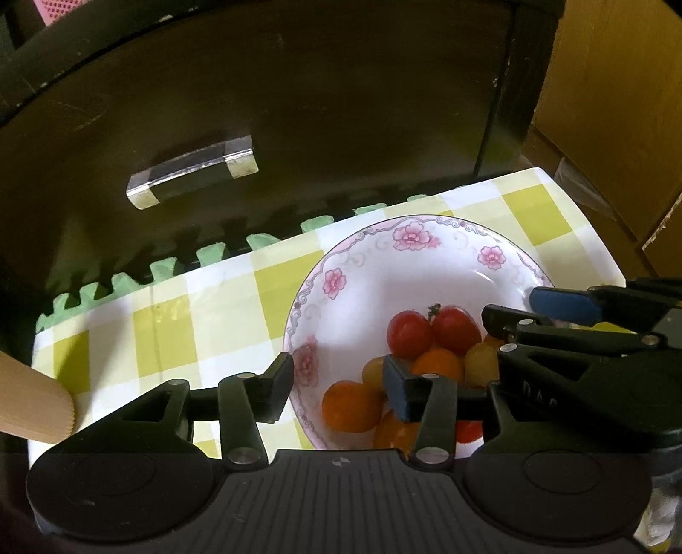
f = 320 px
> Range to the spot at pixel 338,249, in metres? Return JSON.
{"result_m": 0.204}
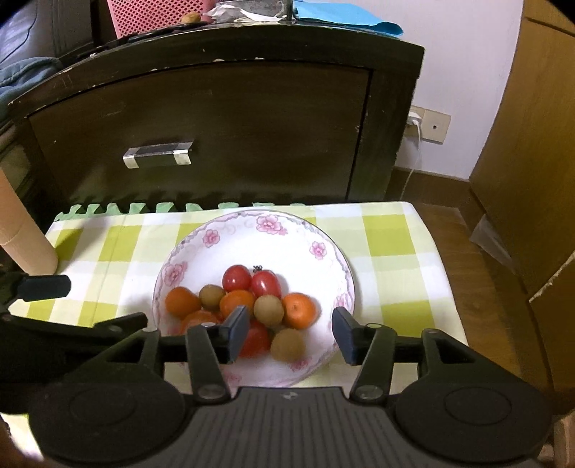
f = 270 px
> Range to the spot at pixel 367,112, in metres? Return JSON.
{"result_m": 0.232}
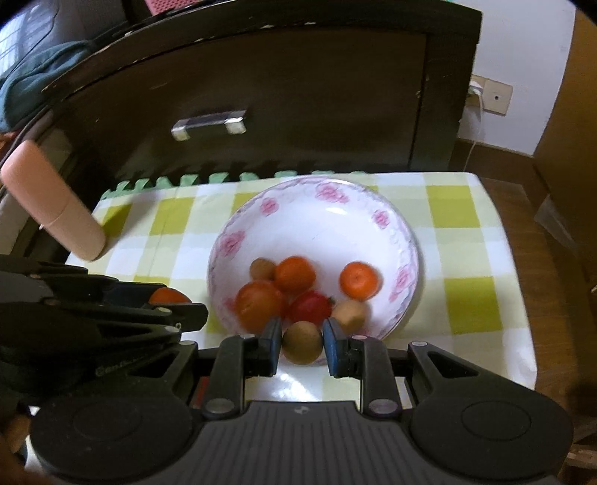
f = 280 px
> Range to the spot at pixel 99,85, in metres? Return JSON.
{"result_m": 0.225}
